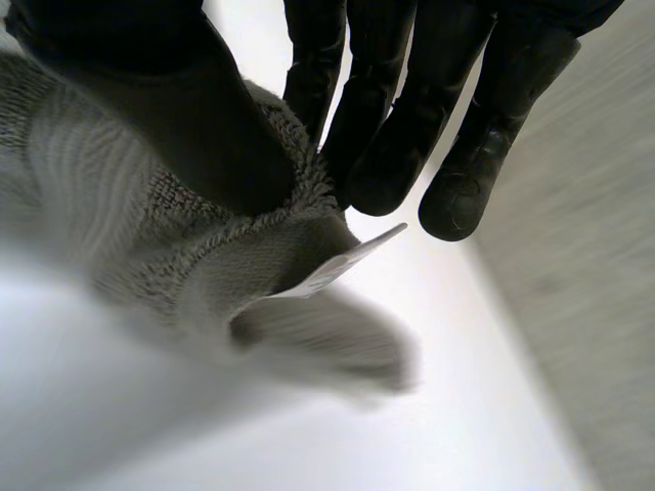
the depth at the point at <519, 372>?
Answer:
55.2 cm
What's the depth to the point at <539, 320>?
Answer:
55.4 cm
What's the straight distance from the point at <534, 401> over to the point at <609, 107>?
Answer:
39.9 cm
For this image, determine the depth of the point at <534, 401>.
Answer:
53.9 cm
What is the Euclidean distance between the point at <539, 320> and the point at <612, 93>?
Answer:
31.2 cm
